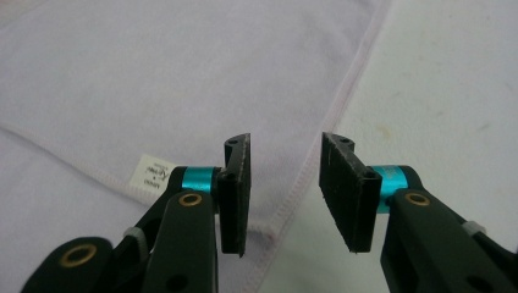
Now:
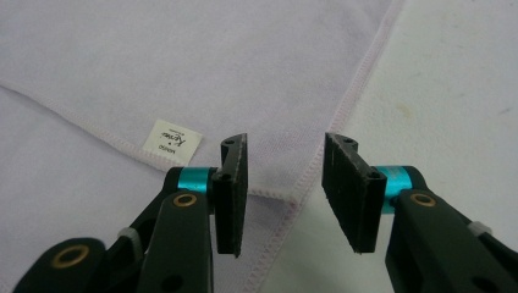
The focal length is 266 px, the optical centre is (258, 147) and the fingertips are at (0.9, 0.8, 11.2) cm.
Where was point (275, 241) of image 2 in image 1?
[256, 272]
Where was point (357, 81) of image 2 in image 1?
[336, 104]
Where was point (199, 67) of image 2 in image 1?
[184, 99]
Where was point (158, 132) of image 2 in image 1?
[143, 167]
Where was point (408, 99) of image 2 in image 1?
[388, 120]
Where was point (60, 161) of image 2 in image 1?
[51, 200]
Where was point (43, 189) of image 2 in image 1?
[35, 229]
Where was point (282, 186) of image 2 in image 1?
[262, 217]
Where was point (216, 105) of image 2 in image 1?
[200, 137]
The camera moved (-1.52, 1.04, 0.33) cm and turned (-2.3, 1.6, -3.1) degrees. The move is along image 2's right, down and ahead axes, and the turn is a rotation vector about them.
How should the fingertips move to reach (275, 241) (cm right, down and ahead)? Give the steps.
Match in image 1: (256, 272)
Lens distortion: small
With the camera's turn undone = (256, 272) rotated by (2.3, -1.6, 3.1) degrees = (242, 259)
Shift in x = 242 - 275 = -33 px
Pixels from centre = 242 - 258 = -16 px
Depth = (focal length × move right - pixels from centre × move ahead) / shift = (266 × (-1.52) - (-16) × 0.33) / (-33) = (-404.32 - (-5.28)) / (-33) = -399.04 / (-33) = 12.1 cm
Right of the camera = (x - centre x) × depth / focal length = (275 - 258) × 12.1 / 266 = 0.8 cm
Down from the camera = (y - centre y) × depth / focal length = (241 - 147) × 12.1 / 266 = 4.3 cm
Offset = (right, down, depth) - fingertips = (0.8, 4.3, 12.1) - (0.9, 0.8, 11.2) = (-0.1, 3.5, 0.9) cm
Would the fingertips close on that exact spot? no
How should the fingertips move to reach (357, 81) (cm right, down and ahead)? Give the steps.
Match in image 1: (336, 104)
Lens distortion: small
With the camera's turn undone = (336, 104) rotated by (2.3, -1.6, 3.1) degrees = (331, 97)
Shift in x = 331 - 357 = -26 px
Pixels from centre = 331 - 258 = 73 px
Depth = (focal length × move right - pixels from centre × move ahead) / shift = (266 × (-1.52) - 73 × 0.33) / (-26) = (-404.32 - 24.09) / (-26) = -428.41 / (-26) = 16.5 cm
Right of the camera = (x - centre x) × depth / focal length = (357 - 258) × 16.5 / 266 = 6.1 cm
Down from the camera = (y - centre y) × depth / focal length = (81 - 147) × 16.5 / 266 = -4.1 cm
Offset = (right, down, depth) - fingertips = (6.1, -4.1, 16.5) - (0.9, 0.8, 11.2) = (5.2, -4.9, 5.3) cm
Would the fingertips close on that exact spot? no
